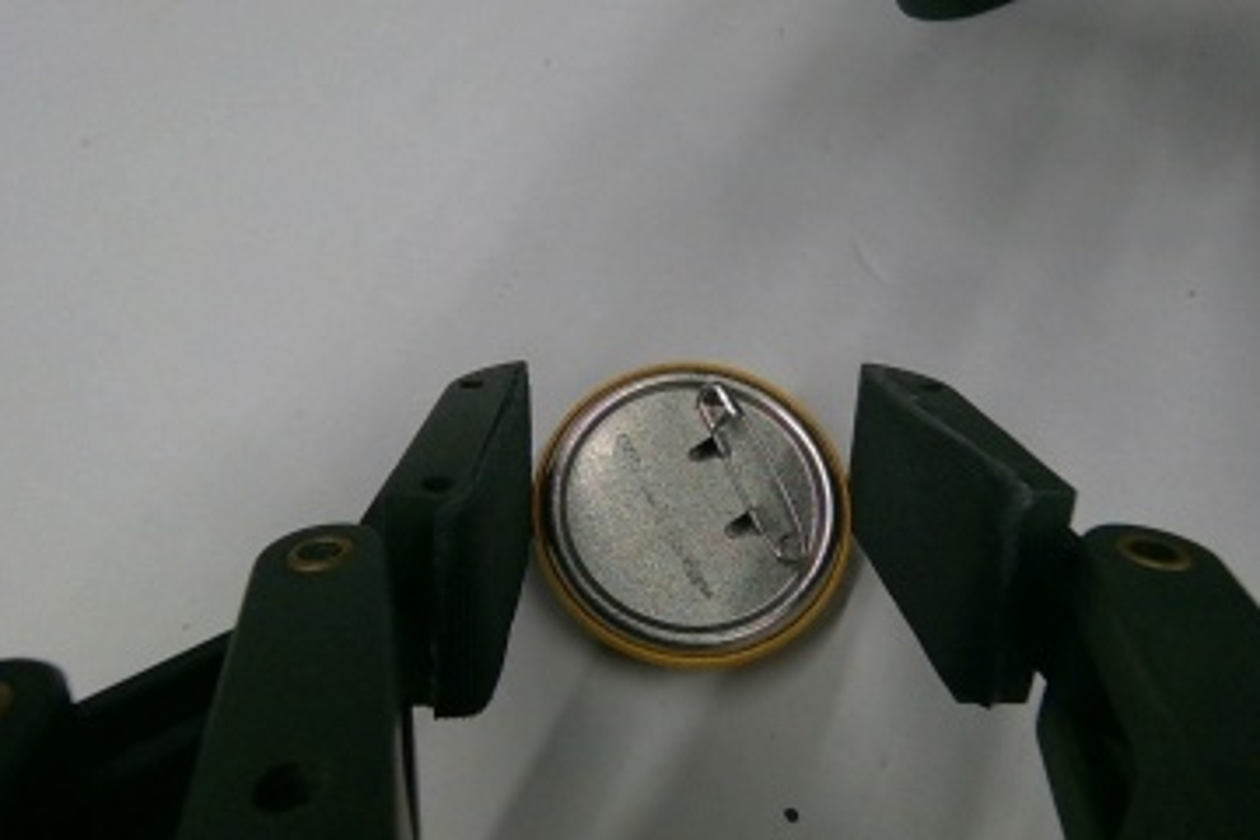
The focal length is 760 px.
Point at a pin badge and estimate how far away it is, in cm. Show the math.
Location: (694, 512)
Edge pixels: (537, 516), (845, 516)
Size in the image = 845 − 537 = 308 px
Actual size ≈ 3.9 cm
Distance = focal length × actual size / size in the image = 760 × 3.9 / 308 = 9.6 cm
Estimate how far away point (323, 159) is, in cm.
13.9
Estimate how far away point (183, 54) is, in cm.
15.0
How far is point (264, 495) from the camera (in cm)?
10.9
